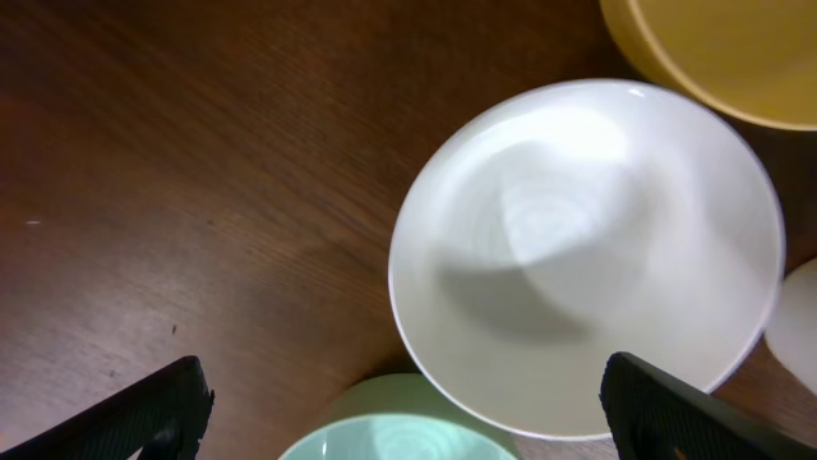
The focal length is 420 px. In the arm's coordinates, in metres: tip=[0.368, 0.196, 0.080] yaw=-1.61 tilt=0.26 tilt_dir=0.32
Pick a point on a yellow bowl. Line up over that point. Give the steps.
Yellow bowl: at (724, 50)
Spot straight below the gripper: (424, 281)
Error right in the image ≈ 0.110 m
Error up in the image ≈ 0.088 m
Image right, in the arm's axes = (cos(yaw), sin(yaw)) = (cos(-1.61), sin(-1.61)) = (-0.039, -0.999)
Image up, in the arm's axes = (-sin(yaw), cos(yaw)) = (0.999, -0.039)
Move = error right × image right + error up × image up = 0.110 × (-0.039, -0.999) + 0.088 × (0.999, -0.039) = (0.084, -0.113) m
Goal = tip + move = (0.368, 0.196) + (0.084, -0.113) = (0.452, 0.083) m
Distance to move = √(0.084² + (-0.113)²) = 0.141 m
Lined up before moving (within 0.02 m)? 0.141 ≥ 0.02, so no
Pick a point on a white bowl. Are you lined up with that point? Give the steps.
White bowl: at (589, 237)
Spot straight below the gripper: (424, 281)
Error right in the image ≈ 0.067 m
Error up in the image ≈ 0.016 m
Image right, in the arm's axes = (cos(yaw), sin(yaw)) = (cos(-1.61), sin(-1.61)) = (-0.039, -0.999)
Image up, in the arm's axes = (-sin(yaw), cos(yaw)) = (0.999, -0.039)
Move = error right × image right + error up × image up = 0.067 × (-0.039, -0.999) + 0.016 × (0.999, -0.039) = (0.013, -0.068) m
Goal = tip + move = (0.368, 0.196) + (0.013, -0.068) = (0.381, 0.128) m
Distance to move = √(0.013² + (-0.068)²) = 0.069 m
Lined up (within 0.02 m)? 0.069 ≥ 0.02, so no
